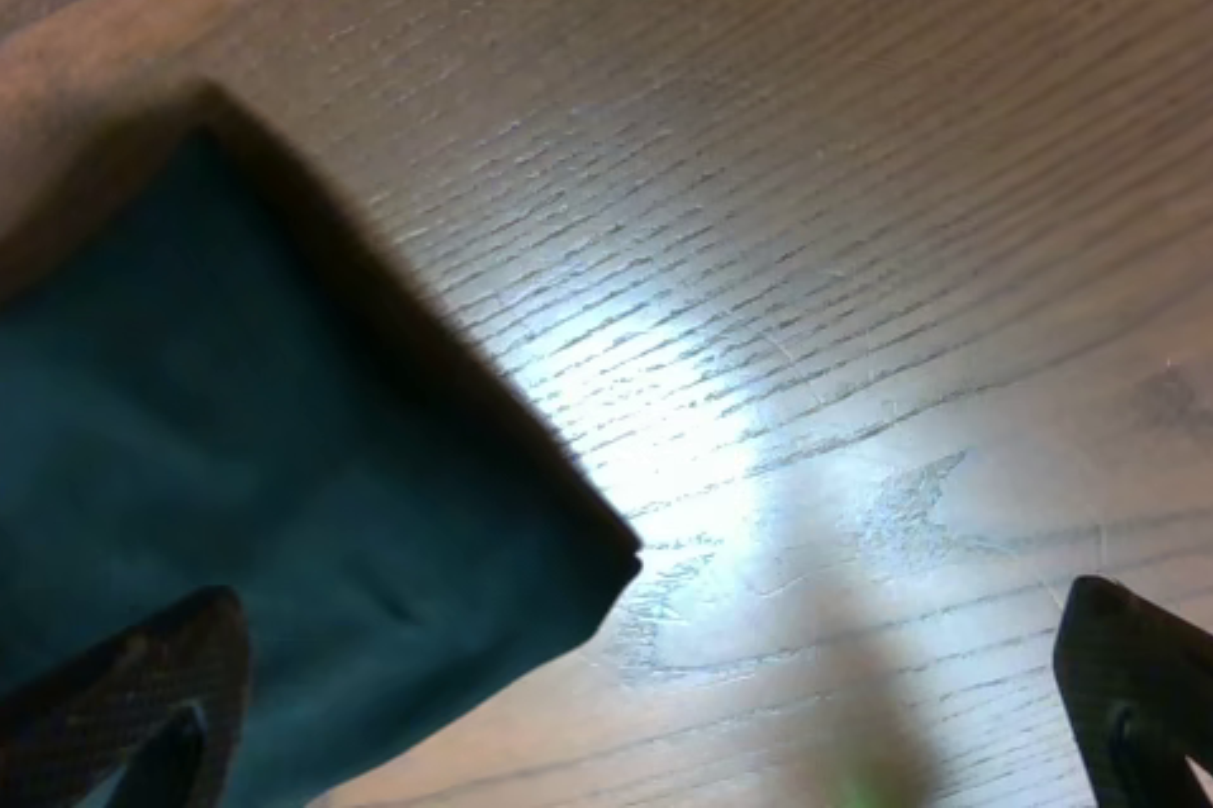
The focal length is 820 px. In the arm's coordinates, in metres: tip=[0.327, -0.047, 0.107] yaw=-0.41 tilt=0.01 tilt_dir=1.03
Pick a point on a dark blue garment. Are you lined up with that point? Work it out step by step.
Dark blue garment: at (165, 439)
Going straight down, the gripper lands at: (648, 294)
Error right in the picture ≈ -0.126 m
Error up in the picture ≈ -0.038 m
Picture right, in the arm's axes = (cos(yaw), sin(yaw)) = (cos(-0.41), sin(-0.41)) = (0.917, -0.399)
Picture up, in the arm's axes = (-sin(yaw), cos(yaw)) = (0.399, 0.917)
Move = error right × picture right + error up × picture up = -0.126 × (0.917, -0.399) + (-0.038) × (0.399, 0.917) = (-0.131, 0.015) m
Target = tip + move = (0.327, -0.047) + (-0.131, 0.015) = (0.196, -0.032) m
Distance to move = √((-0.131)² + 0.015²) = 0.132 m
Lined up (within 0.02 m)? 0.132 ≥ 0.02, so no
